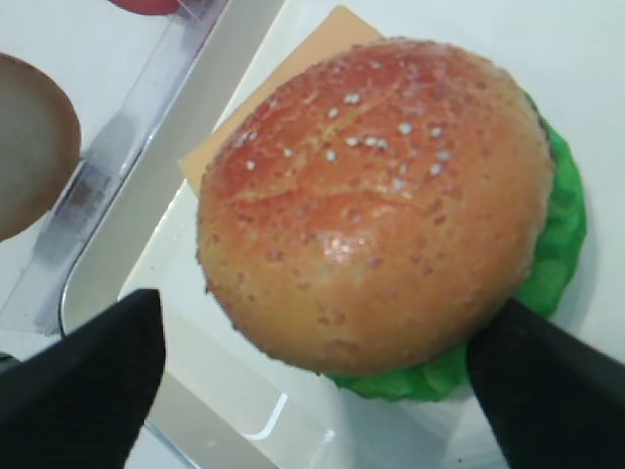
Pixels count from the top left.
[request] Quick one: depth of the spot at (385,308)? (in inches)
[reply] Maybe 3.5 inches.
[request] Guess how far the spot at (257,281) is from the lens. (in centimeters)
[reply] Roughly 9.6 centimeters from the viewpoint.
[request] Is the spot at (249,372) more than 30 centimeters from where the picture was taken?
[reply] No.
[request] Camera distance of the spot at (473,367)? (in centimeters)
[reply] 11.9 centimeters from the camera.
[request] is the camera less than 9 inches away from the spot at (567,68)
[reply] Yes.
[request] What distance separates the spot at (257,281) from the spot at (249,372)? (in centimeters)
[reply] It's about 11.6 centimeters.
